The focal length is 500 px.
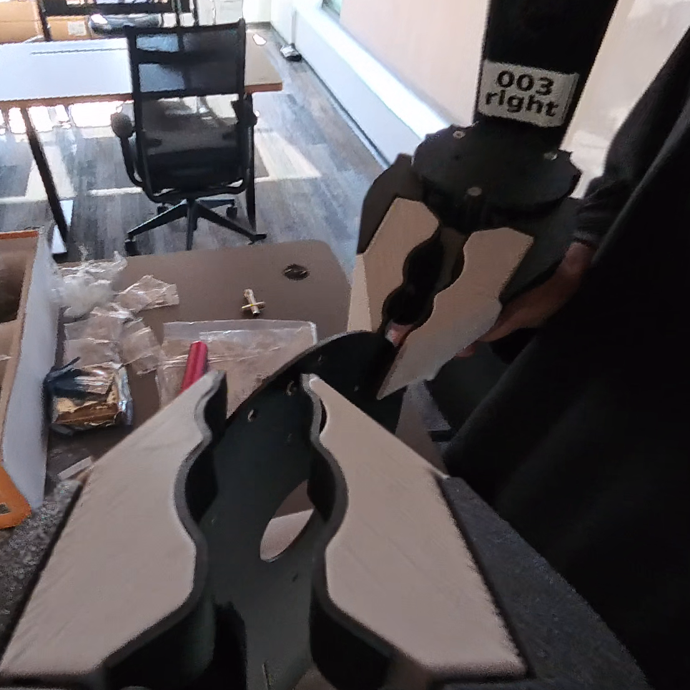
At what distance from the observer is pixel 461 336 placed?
0.694 feet

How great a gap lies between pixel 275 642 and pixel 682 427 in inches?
8.93

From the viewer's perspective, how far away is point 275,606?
183mm

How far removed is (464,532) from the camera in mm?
83

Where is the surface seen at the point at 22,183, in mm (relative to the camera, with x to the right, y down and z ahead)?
(-1997, -966, 3007)

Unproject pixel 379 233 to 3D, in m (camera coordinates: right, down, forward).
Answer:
(0.012, -0.046, 0.238)

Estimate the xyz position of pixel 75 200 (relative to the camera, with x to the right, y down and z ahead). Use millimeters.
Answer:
(-1610, -827, 2921)

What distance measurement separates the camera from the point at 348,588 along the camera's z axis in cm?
7.0

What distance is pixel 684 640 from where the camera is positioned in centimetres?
27.2

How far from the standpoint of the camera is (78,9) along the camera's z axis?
3.44 m

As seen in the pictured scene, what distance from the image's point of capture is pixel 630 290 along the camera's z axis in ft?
0.98

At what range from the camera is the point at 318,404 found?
121mm

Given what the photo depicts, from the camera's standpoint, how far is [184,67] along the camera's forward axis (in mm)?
2012
